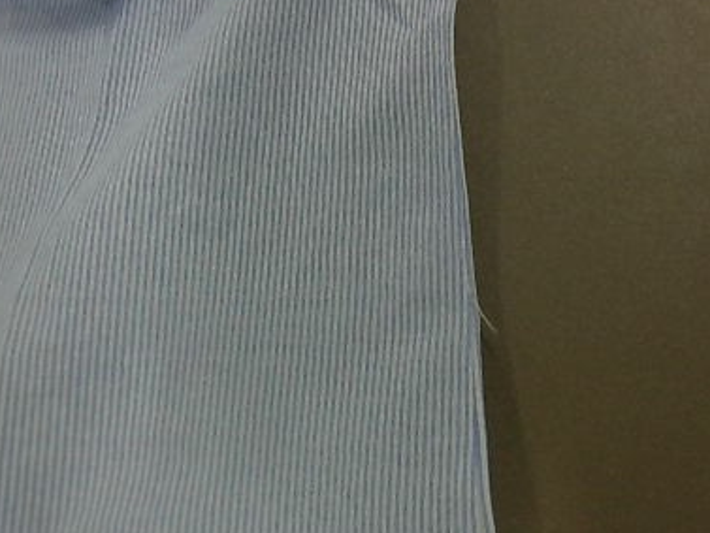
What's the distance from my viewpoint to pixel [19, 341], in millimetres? 291 millimetres
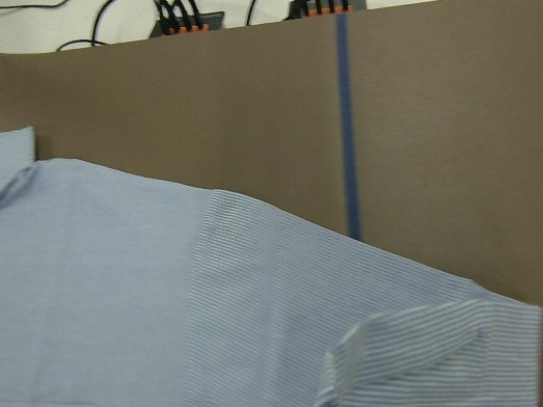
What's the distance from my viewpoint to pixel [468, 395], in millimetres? 284 millimetres
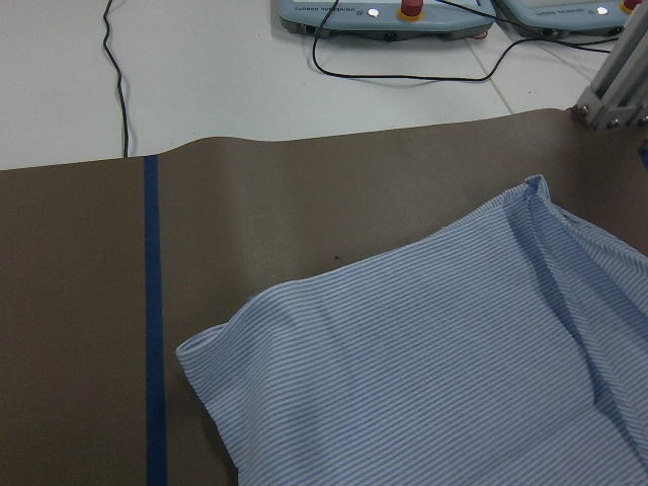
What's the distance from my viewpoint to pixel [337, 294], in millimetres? 289 millimetres
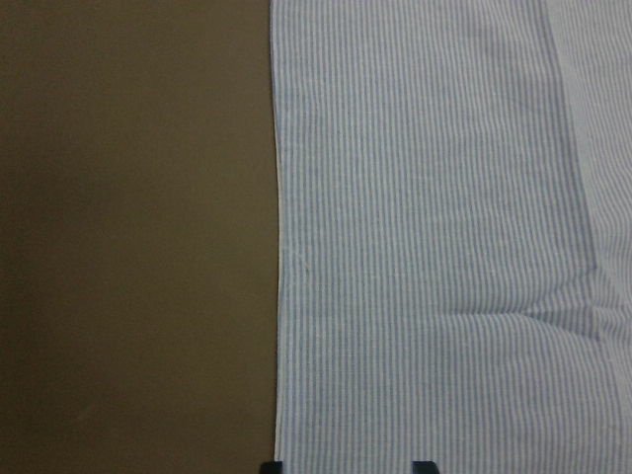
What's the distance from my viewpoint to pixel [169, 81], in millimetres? 189 millimetres
